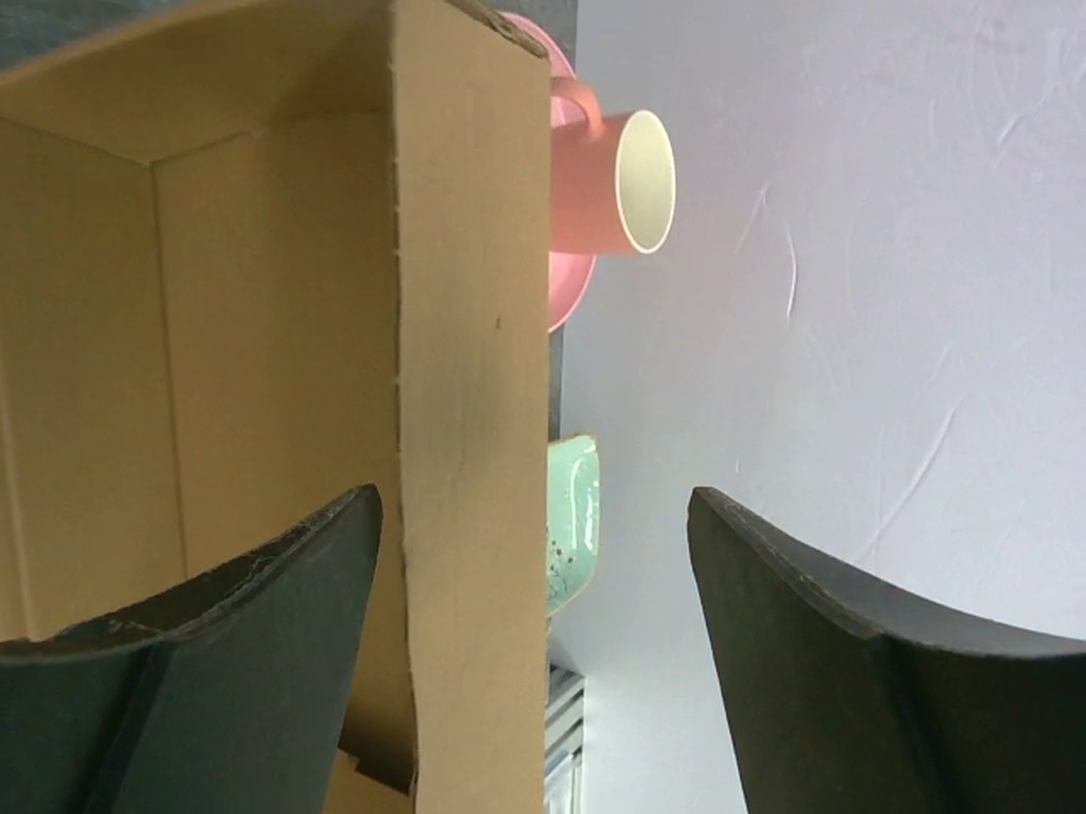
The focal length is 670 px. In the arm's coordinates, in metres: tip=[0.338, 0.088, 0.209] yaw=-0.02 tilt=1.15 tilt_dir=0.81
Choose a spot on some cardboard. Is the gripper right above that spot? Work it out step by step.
Cardboard: pixel (274, 204)
Where the gripper would land: (462, 489)
Error right in the picture ≈ 0.021 m, after correcting for the viewing angle (in raw pixels, the point is left of the landing spot)
Error up in the picture ≈ 0.080 m
Picture right, in the arm's axes = (cos(yaw), sin(yaw)) = (cos(-0.02), sin(-0.02)) = (1.000, -0.020)
Picture up, in the arm's axes = (-sin(yaw), cos(yaw)) = (0.020, 1.000)
Move = error right × picture right + error up × picture up = 0.021 × (1.000, -0.020) + 0.080 × (0.020, 1.000) = (0.023, 0.080) m
Target = tip + move = (0.338, 0.088) + (0.023, 0.080) = (0.361, 0.168) m
Distance to move = √(0.023² + 0.080²) = 0.083 m
Lined up (within 0.02 m)? 0.083 ≥ 0.02, so no
